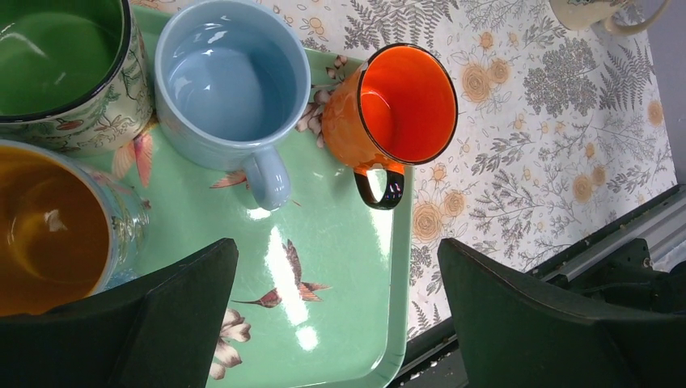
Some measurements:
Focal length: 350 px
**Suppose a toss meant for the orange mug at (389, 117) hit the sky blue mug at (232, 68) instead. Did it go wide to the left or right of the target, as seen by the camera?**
left

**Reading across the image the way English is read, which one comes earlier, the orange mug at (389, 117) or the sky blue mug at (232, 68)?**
the sky blue mug

